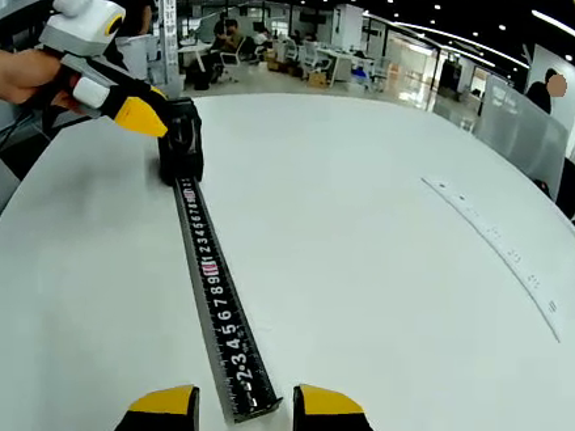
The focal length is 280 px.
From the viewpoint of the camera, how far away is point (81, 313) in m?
0.14

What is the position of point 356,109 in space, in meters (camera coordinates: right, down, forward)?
(0.175, -0.261, 0.633)

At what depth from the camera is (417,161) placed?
0.42m

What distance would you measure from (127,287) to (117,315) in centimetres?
2.4

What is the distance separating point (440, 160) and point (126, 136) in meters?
0.55

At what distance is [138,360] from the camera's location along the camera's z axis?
128 mm

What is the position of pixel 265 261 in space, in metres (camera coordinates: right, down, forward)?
(-0.017, 0.034, 0.206)

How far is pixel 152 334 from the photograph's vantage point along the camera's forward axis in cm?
14.4

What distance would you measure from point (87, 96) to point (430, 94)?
5.96 meters

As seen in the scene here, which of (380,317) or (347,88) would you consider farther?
(347,88)

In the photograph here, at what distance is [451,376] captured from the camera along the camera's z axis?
0.474 ft

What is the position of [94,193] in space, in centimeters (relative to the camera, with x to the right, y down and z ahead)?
(-21.3, -3.2, 25.6)

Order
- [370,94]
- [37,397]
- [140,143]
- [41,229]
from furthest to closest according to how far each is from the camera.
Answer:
[370,94] > [140,143] > [41,229] > [37,397]

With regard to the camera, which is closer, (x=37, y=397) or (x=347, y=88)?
(x=37, y=397)

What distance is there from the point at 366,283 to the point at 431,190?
218mm

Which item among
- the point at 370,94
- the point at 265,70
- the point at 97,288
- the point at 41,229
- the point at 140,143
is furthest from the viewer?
the point at 265,70

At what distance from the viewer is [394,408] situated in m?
0.13

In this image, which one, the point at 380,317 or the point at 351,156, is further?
the point at 351,156

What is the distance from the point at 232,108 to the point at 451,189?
0.42 metres

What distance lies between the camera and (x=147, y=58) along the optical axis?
40.55 inches

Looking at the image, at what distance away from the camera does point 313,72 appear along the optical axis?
4.29 metres

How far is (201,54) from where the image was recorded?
3.85m

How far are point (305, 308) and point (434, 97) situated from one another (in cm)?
582.5
